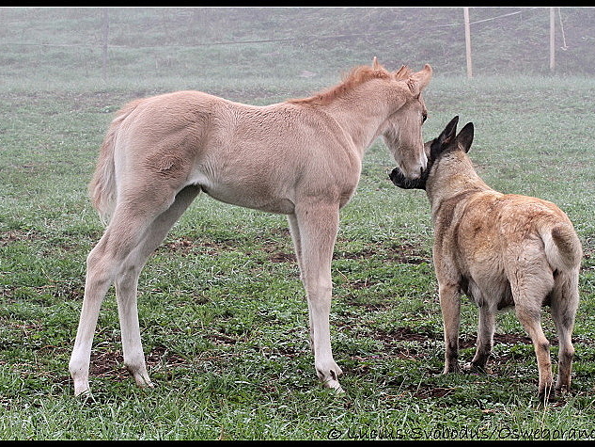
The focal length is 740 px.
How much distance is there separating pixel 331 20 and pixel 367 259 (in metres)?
32.3

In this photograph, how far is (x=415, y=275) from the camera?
770 cm

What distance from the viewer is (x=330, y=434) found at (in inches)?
154

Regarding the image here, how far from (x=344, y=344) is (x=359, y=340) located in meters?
0.16

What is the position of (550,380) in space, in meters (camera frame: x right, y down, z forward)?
(1.52, 0.94, 4.46)

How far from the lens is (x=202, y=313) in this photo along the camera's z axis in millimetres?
6462

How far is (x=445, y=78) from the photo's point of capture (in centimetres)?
2837

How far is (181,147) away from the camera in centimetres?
466

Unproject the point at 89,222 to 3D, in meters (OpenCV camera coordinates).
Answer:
(-2.73, -0.01, 9.81)

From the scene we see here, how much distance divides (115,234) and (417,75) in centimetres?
271

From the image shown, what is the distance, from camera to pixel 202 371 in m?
5.18

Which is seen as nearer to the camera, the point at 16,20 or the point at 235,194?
the point at 235,194

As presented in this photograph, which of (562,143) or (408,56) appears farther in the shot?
(408,56)

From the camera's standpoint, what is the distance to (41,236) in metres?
9.03

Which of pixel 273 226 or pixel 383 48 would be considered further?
pixel 383 48

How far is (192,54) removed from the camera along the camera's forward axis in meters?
33.1

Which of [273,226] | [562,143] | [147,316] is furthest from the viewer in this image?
[562,143]

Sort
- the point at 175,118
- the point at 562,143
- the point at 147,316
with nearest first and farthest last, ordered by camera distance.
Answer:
the point at 175,118 < the point at 147,316 < the point at 562,143

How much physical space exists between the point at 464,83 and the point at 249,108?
73.2 feet

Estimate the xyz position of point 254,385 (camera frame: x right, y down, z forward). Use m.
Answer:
(-0.28, 1.06, 4.90)

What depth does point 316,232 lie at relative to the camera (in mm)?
4999

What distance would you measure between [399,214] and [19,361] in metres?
6.38

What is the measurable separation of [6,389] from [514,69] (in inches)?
1169
